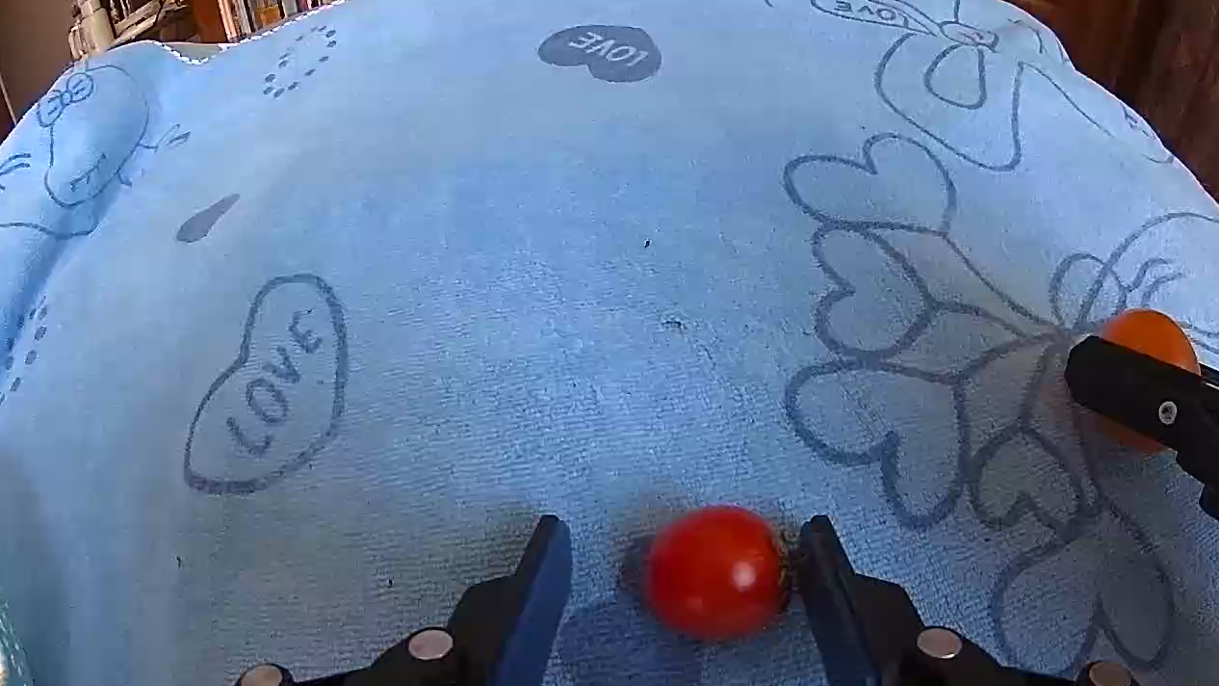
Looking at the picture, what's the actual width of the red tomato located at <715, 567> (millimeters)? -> 25mm wide.
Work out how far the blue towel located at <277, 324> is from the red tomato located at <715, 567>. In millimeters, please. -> Just about 155mm.
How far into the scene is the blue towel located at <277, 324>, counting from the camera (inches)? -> 6.2in or so.
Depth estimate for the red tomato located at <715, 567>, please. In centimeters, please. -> The red tomato located at <715, 567> sits about 10.4cm away.
